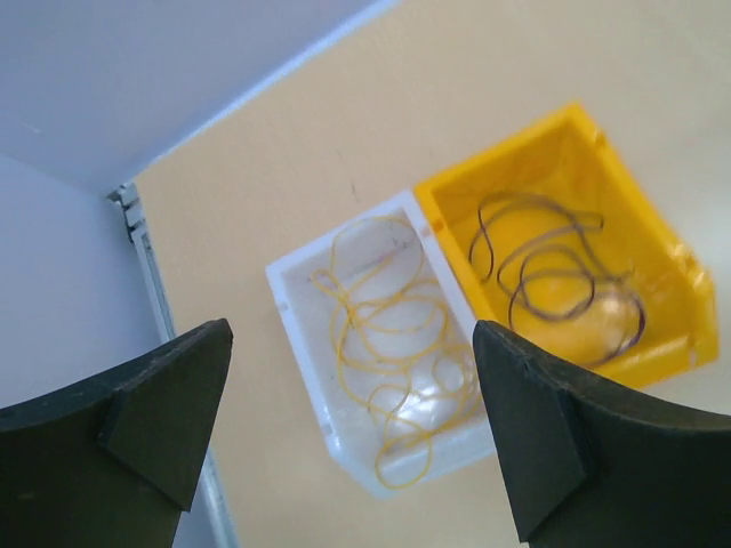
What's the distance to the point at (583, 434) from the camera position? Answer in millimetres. 77 mm
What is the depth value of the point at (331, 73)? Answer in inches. 17.1 in
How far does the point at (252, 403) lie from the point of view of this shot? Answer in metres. 0.389 m
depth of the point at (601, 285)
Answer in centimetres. 31.8 cm
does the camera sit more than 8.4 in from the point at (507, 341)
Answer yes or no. no
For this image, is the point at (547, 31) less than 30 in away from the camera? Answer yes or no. yes
